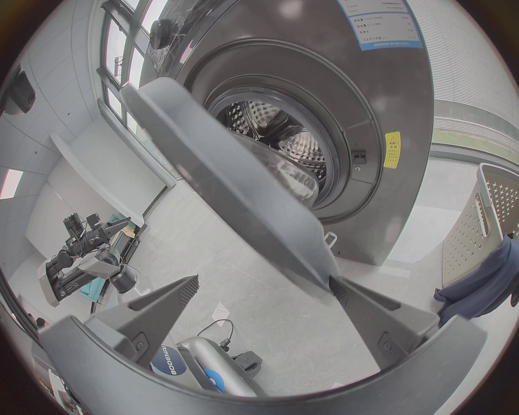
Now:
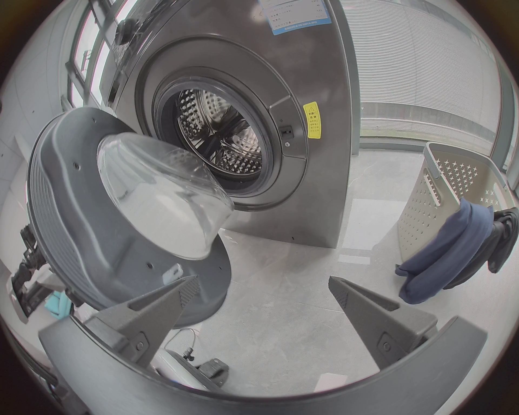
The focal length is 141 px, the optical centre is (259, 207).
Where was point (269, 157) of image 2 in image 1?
[335, 178]
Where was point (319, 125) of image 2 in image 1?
[397, 155]
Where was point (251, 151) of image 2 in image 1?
[302, 158]
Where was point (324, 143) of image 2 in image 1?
[398, 172]
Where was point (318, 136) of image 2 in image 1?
[394, 166]
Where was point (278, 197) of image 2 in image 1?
[334, 215]
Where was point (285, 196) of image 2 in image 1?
[342, 215]
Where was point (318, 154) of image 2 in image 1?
[388, 182]
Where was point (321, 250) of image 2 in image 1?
[365, 266]
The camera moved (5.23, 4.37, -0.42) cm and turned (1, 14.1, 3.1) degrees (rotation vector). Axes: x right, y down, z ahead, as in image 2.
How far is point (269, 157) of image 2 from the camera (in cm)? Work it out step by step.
In image 1: (335, 178)
Lens distortion: too large to triangulate
Estimated depth ≈ 26.6 cm
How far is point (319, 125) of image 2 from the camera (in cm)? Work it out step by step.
In image 1: (397, 155)
Lens distortion: too large to triangulate
Estimated depth ≈ 17.5 cm
